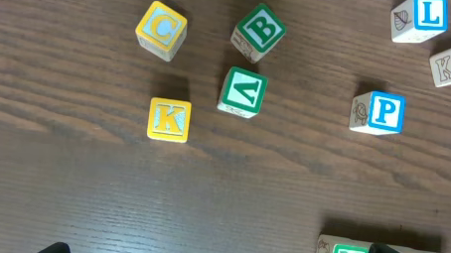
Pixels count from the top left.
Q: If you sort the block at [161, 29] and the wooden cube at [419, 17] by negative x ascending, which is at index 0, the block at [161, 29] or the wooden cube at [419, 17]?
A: the wooden cube
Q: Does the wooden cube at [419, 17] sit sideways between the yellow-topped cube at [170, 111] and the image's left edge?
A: no
